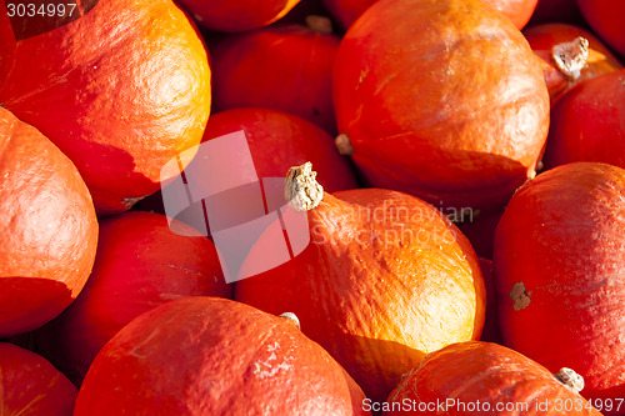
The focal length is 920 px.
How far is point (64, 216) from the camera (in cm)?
59.2
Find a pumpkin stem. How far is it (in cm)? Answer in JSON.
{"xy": [303, 188], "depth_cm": 61.0}
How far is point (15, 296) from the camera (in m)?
0.58
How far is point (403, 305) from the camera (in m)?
0.60
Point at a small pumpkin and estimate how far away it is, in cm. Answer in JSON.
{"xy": [214, 366], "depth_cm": 50.8}
